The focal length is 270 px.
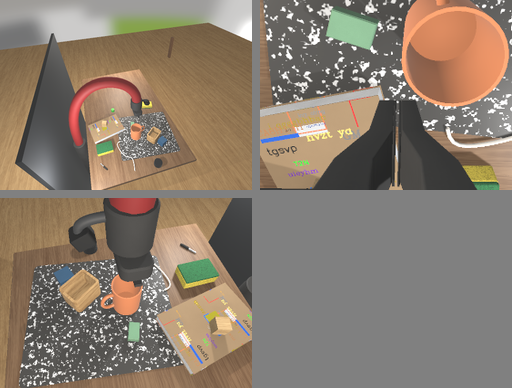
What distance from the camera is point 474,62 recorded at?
0.261m

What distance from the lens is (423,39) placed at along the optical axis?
29.5 centimetres

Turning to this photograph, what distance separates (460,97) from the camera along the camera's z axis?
0.227 meters

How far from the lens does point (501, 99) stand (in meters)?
0.325

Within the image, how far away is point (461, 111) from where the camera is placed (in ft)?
1.110
